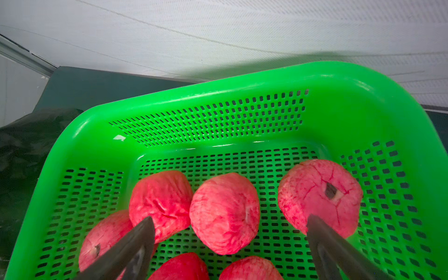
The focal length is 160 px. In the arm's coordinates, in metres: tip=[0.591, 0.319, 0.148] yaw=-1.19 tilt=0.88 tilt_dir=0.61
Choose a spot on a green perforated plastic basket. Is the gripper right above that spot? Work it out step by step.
Green perforated plastic basket: pixel (217, 97)
Where the gripper would land: (238, 222)
Gap right in the picture ≈ -0.014 m
Gap up in the picture ≈ 0.109 m
Picture right, in the arm's axes = (cos(yaw), sin(yaw)) = (cos(-1.19), sin(-1.19)) = (0.372, -0.928)
Picture up, in the arm's axes = (-sin(yaw), cos(yaw)) = (0.928, 0.372)
Move = gap right × picture right + gap up × picture up = -0.014 × (0.372, -0.928) + 0.109 × (0.928, 0.372) = (0.096, 0.054) m
Target = tip + move = (0.591, 0.319) + (0.096, 0.054) = (0.687, 0.373) m
Length of the move = √(0.096² + 0.054²) = 0.110 m
Lined up (within 0.02 m)? 0.110 ≥ 0.02, so no
